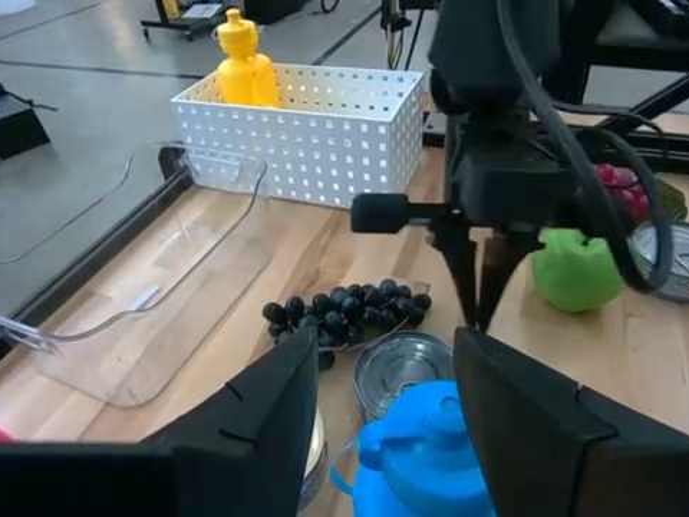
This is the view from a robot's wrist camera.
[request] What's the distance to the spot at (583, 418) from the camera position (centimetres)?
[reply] 6.3 centimetres.
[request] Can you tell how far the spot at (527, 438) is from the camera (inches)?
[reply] 2.8 inches.
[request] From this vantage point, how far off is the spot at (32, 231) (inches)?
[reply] 86.0 inches.
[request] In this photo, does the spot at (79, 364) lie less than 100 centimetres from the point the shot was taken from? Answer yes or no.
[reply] Yes.
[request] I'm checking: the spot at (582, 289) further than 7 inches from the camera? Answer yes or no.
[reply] Yes.
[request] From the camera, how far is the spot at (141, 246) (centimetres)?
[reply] 55.2 centimetres.
